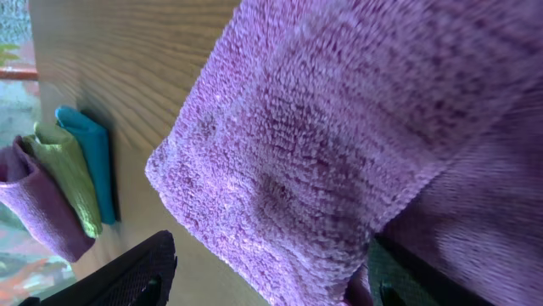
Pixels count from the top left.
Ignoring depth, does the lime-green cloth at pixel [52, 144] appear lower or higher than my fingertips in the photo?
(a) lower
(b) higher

b

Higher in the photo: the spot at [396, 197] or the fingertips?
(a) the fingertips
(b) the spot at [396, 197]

b

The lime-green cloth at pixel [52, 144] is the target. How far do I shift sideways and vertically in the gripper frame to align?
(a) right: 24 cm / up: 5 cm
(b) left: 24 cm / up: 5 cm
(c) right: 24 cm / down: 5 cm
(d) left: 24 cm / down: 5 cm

d

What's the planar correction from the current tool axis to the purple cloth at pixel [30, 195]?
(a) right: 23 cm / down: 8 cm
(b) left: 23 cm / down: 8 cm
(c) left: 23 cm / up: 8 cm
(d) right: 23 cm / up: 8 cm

b

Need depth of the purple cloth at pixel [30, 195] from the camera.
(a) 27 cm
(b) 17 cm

a

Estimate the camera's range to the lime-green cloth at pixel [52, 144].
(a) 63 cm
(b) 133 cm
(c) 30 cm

c

